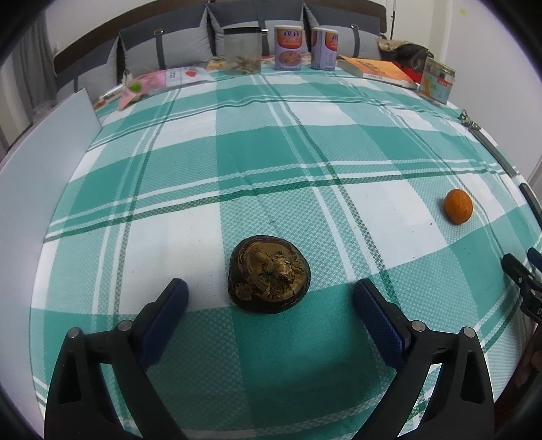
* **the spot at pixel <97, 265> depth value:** 4.7 in.
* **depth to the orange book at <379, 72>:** 15.2 in.
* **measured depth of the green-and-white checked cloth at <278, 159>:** 6.9 in.
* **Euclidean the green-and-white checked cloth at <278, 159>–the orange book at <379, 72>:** 19.5 in.
